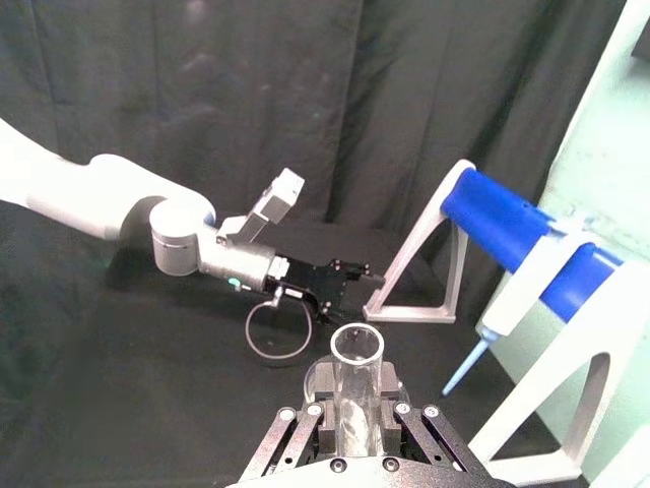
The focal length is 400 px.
Operator: Which is further off, the tube at pixel <356, 403> or the point at <238, 17>?
Robot: The point at <238, 17>.
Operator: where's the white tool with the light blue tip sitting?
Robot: on the blue bar of the stand
Operator: So how far away from us is the point at <80, 136> in this picture?
Robot: 826 mm.
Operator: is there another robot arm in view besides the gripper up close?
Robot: Yes, a white and silver one
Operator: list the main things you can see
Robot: robot arm, gripper, clear glass tube, stand with blue bar, white tool with light blue tip, black curtain
Operator: Report the depth value at the point at <325, 177>.
Robot: 914 mm.
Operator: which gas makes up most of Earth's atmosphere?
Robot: nitrogen
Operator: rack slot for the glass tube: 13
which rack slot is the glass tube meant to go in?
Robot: The glass tube goes in rack slot 13.
